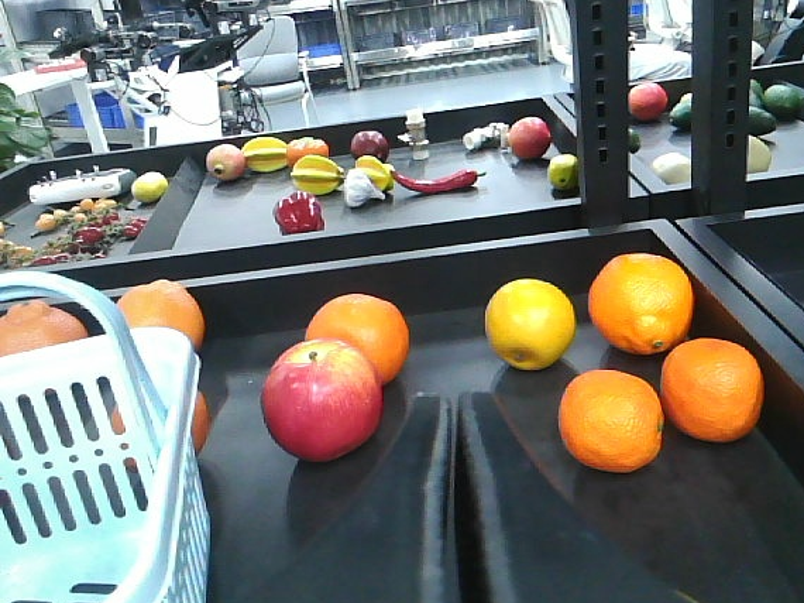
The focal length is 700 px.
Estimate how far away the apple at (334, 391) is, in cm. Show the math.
Real size ≈ 9.1 cm
Endpoints: (266, 426), (373, 372)
Size in pixels = √((373 − 266)² + (426 − 372)²) = 120 px
Depth = focal length × real size / size in pixels = 700 × 9.1 / 120 = 53.1 cm
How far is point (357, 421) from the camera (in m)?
0.544
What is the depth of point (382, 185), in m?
1.202
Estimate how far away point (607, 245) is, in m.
0.771
